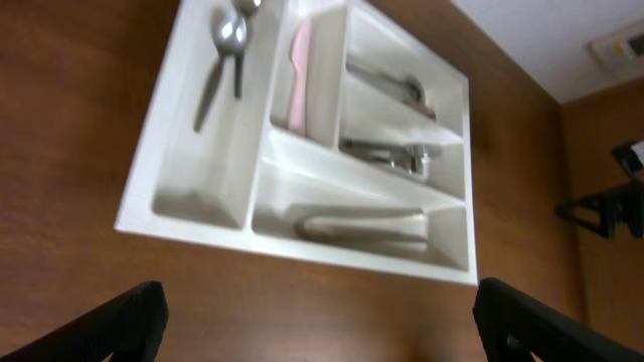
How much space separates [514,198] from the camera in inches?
26.44

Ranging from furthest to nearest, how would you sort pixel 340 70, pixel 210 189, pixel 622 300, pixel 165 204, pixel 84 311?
pixel 622 300 > pixel 340 70 > pixel 210 189 > pixel 165 204 > pixel 84 311

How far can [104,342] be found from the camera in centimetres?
7.0

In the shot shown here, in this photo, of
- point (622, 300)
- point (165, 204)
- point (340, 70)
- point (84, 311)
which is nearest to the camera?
point (84, 311)

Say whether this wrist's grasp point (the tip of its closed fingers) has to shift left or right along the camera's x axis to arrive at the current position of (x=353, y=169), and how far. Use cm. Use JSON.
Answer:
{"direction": "right", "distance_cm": 3.5}

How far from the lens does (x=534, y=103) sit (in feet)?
2.77

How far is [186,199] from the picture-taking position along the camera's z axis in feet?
0.95

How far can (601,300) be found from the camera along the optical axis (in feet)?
2.54

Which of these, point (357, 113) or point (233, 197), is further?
point (357, 113)

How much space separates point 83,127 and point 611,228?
0.63m

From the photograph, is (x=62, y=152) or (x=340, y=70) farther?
(x=340, y=70)

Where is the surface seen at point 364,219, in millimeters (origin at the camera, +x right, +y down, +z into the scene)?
(52, 47, 409)

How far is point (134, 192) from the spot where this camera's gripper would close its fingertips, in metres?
0.19

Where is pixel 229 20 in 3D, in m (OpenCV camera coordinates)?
(-0.094, -0.163, 0.328)

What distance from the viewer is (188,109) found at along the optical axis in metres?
0.31

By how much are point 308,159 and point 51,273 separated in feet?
0.75

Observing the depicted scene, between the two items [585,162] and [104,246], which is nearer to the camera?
[104,246]

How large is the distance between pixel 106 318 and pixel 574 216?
0.62 m

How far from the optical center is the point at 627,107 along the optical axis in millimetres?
850

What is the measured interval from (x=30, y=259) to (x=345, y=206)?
0.948 ft

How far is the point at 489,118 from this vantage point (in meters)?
0.67

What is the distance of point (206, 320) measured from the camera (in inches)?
11.12

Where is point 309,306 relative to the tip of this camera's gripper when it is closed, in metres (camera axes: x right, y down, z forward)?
(-0.014, 0.098, 0.250)

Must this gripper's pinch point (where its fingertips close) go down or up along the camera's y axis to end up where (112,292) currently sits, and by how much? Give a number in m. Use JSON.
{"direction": "down", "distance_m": 0.050}

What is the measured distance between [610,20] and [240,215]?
86.7 centimetres

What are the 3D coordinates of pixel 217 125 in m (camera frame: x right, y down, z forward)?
(-0.104, -0.056, 0.322)

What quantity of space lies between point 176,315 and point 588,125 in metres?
1.10
